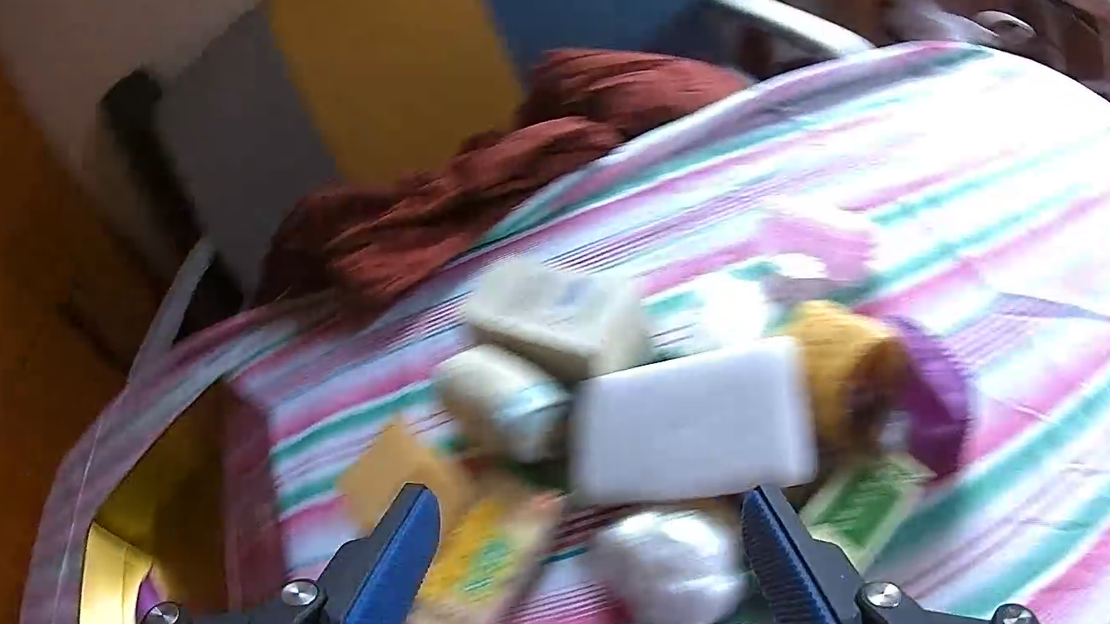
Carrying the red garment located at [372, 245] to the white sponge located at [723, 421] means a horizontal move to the right in the frame.
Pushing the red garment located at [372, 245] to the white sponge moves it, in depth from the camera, closer
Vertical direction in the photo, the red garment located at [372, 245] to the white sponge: down.
